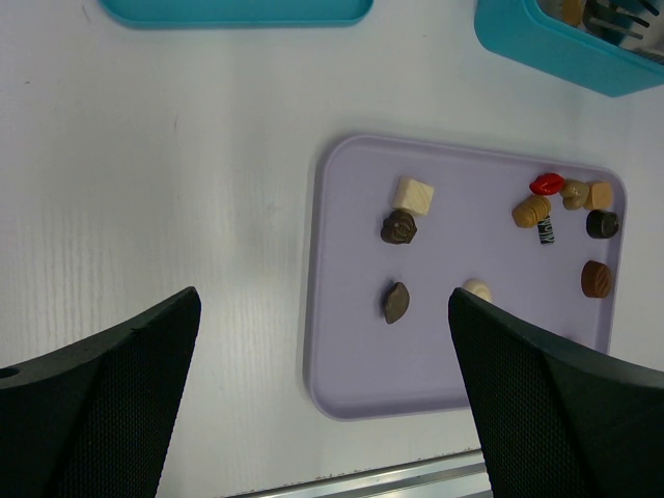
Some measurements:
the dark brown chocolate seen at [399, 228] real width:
2.5 centimetres
